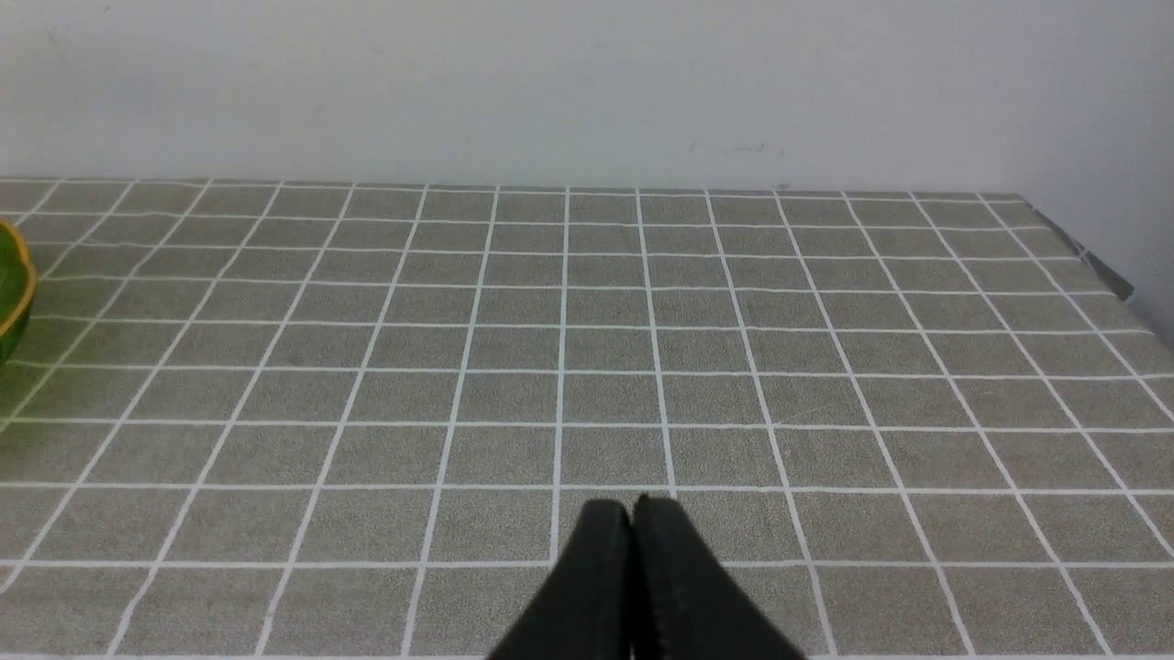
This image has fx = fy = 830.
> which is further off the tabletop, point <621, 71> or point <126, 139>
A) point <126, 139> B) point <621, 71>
B
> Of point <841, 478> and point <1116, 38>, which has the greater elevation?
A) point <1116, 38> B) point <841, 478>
A
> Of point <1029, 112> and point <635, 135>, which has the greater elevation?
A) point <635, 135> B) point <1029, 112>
B
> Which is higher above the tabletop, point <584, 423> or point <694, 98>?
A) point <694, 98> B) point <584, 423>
A
